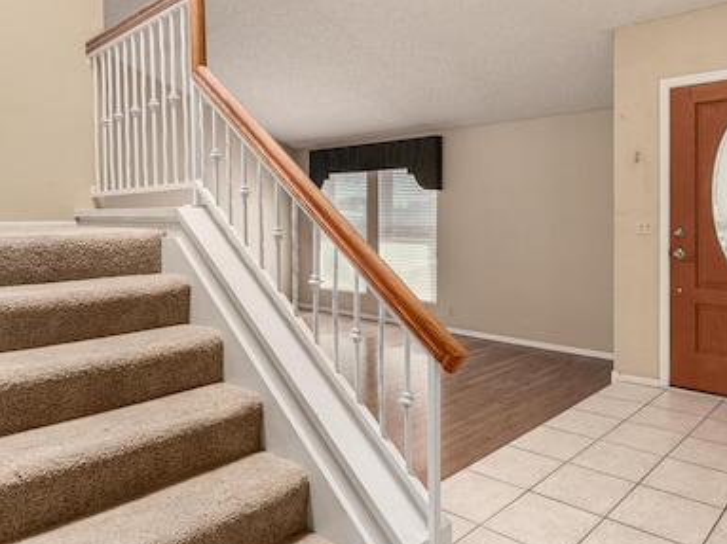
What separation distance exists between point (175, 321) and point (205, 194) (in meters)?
0.54

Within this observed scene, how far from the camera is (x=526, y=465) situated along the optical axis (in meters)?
2.59

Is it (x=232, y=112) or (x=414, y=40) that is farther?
(x=414, y=40)

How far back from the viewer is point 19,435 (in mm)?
1716

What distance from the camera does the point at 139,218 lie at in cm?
265

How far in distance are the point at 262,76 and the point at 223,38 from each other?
0.67 metres

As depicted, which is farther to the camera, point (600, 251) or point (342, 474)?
point (600, 251)

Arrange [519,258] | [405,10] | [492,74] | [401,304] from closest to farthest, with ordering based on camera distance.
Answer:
[401,304] < [405,10] < [492,74] < [519,258]

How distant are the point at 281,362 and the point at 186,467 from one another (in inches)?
15.6

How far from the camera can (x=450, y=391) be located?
12.8ft

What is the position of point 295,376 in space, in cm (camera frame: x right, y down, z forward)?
(-21, 34, 187)

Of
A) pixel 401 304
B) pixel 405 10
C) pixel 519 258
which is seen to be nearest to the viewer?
pixel 401 304

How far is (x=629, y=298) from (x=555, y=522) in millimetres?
1944

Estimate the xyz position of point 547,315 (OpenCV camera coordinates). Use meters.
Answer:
(1.87, 0.43, 5.15)

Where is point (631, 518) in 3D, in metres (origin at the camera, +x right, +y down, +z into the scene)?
(1.07, 0.97, 2.05)

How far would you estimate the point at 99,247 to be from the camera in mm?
2360

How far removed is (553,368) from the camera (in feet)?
14.6

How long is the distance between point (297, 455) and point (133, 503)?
453mm

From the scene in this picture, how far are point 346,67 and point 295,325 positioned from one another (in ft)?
11.4

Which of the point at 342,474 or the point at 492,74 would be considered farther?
the point at 492,74

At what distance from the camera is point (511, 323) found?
547 centimetres

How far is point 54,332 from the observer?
6.63 ft

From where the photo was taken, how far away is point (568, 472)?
2455 millimetres
